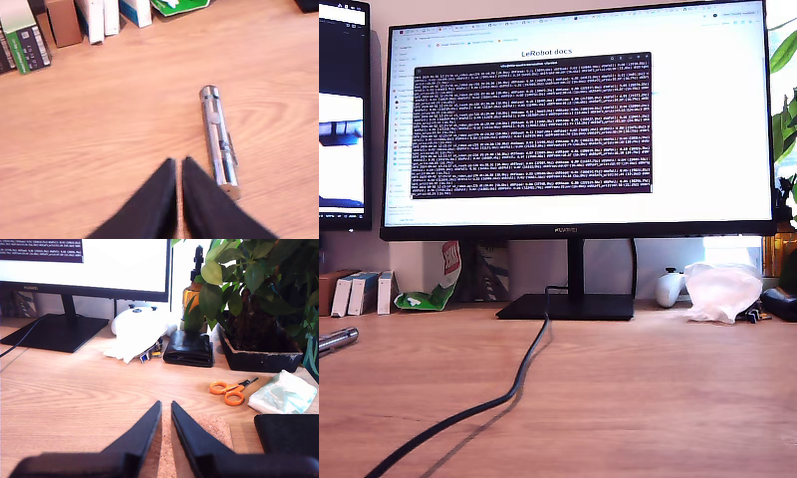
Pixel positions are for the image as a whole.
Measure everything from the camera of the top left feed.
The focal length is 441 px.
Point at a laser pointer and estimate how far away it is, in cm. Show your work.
Pixel: (220, 143)
Edge pixels: (207, 145), (231, 139)
Size in pixels = √((231 − 207)² + (145 − 139)²) = 25 px
True size ≈ 1.7 cm
Depth = focal length × true size / size in pixels = 441 × 1.7 / 25 = 30.0 cm
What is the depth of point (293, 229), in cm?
25.5
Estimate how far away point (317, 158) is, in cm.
29.8
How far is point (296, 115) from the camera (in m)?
0.339
